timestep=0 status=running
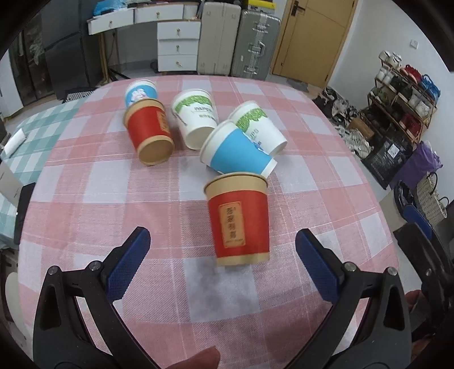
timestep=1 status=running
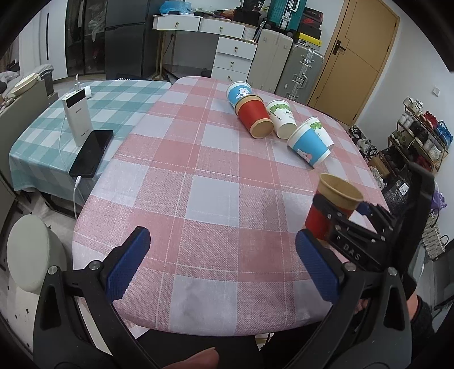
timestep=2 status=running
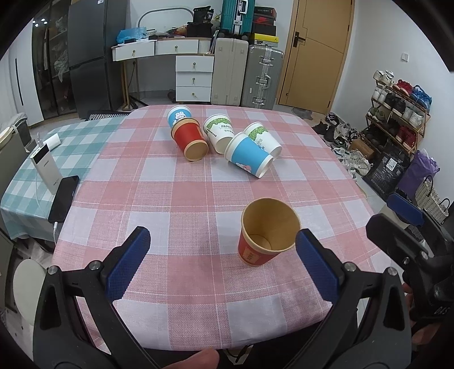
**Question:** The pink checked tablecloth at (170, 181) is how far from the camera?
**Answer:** Approx. 329 millimeters

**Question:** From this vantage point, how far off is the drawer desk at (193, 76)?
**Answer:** Approx. 1414 millimeters

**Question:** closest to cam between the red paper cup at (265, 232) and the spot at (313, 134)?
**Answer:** The red paper cup at (265, 232)

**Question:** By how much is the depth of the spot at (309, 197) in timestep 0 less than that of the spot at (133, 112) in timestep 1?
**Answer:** 241 millimeters

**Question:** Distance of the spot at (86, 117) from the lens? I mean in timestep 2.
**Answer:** Approx. 1419 millimeters

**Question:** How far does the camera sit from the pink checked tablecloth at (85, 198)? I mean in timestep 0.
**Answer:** Approx. 193 millimeters

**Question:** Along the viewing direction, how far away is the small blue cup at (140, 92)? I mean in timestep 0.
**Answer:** Approx. 255 millimeters

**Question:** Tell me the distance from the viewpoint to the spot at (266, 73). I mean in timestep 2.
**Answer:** Approx. 1395 millimeters

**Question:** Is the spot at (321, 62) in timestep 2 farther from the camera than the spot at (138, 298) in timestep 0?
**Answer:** Yes

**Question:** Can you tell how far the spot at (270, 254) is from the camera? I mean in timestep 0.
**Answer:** Approx. 193 millimeters

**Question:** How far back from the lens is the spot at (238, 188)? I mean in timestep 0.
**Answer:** Approx. 160 millimeters

